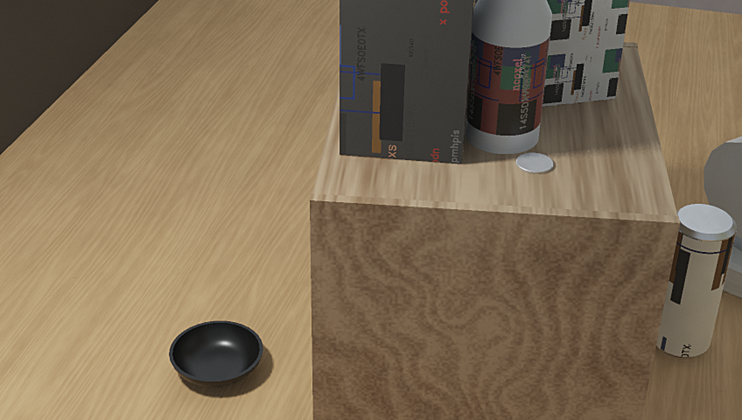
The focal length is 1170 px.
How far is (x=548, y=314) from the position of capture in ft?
2.64

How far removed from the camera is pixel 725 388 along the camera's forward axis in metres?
1.00

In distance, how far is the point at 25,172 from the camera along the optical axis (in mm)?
1275

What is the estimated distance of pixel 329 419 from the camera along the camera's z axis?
0.88 meters

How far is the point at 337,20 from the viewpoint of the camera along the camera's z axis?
1.62m

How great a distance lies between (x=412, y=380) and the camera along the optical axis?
0.85 m

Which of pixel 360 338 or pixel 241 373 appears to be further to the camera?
pixel 241 373

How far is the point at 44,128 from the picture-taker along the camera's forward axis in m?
1.36

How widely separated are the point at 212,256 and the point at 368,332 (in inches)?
14.24

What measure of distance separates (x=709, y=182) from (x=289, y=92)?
21.81 inches

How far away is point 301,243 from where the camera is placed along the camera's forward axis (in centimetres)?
117.2

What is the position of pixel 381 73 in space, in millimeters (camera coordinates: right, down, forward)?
(7, -91, 780)

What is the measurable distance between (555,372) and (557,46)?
237mm

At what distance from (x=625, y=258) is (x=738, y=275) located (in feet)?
1.20

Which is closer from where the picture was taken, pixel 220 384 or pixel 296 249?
pixel 220 384

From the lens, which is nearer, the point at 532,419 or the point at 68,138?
the point at 532,419

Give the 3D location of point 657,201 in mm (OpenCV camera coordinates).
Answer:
(191, -6, 776)
